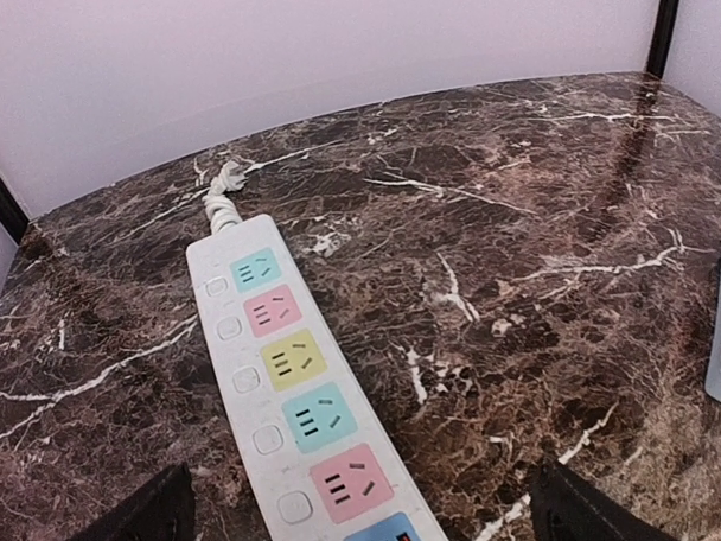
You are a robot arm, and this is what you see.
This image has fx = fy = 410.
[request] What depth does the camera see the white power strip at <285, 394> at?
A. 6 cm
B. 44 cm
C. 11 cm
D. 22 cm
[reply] D
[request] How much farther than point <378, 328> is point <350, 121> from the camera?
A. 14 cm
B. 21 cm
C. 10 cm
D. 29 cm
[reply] B
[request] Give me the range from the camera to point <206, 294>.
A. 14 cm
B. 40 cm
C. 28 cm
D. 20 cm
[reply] C
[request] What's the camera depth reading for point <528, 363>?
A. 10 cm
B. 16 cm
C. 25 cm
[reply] C
